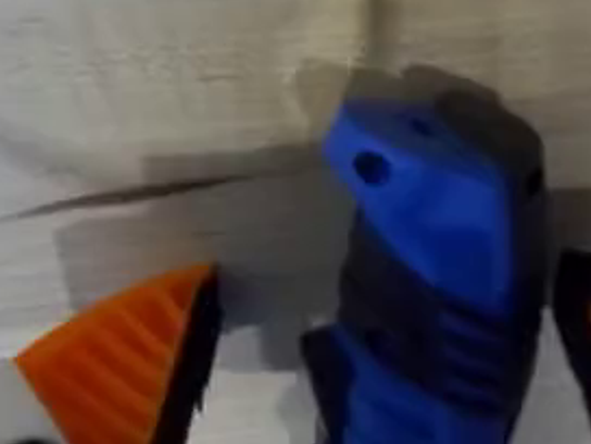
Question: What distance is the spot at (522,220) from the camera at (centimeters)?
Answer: 16.2 centimetres.

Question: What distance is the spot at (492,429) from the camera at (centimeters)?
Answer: 18.6 centimetres.

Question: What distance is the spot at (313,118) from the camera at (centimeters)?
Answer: 17.5 centimetres.

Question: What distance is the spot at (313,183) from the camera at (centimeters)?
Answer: 18.3 centimetres.

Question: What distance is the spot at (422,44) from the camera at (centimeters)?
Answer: 16.6 centimetres.

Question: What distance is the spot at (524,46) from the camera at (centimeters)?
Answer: 16.6 centimetres.

